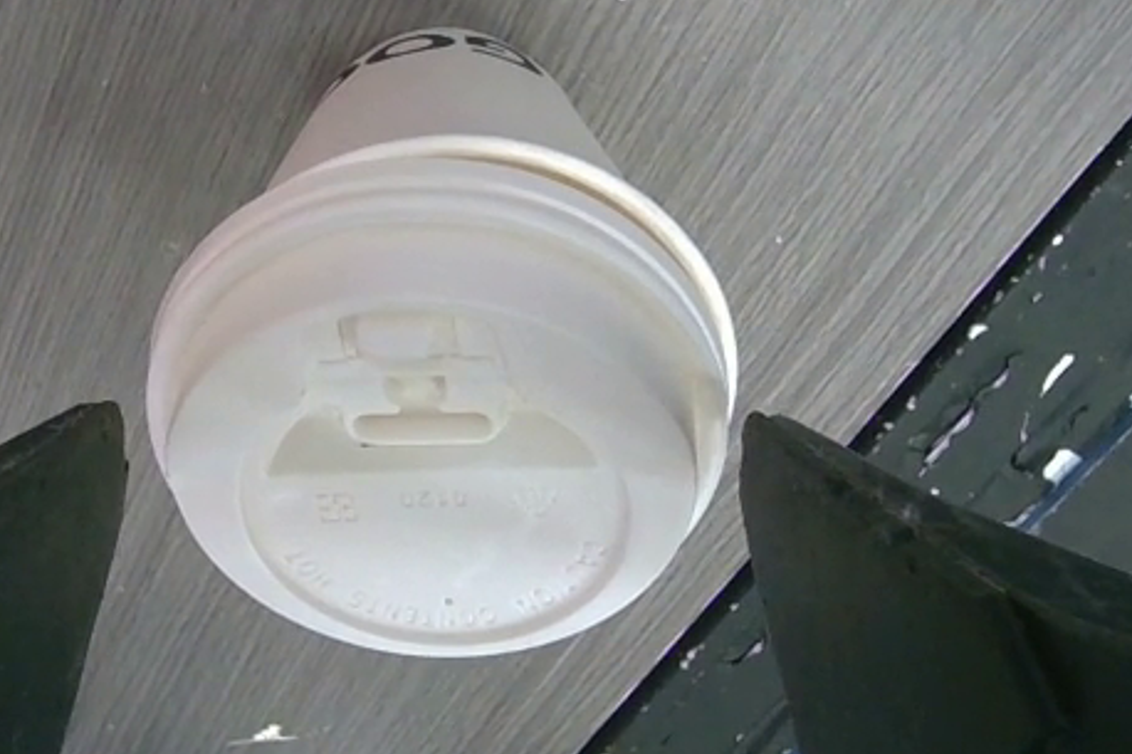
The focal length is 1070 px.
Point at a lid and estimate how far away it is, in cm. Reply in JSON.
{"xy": [443, 391], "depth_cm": 14.5}
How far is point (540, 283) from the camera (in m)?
0.14
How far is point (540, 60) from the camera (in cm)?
25.3
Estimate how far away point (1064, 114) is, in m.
0.26
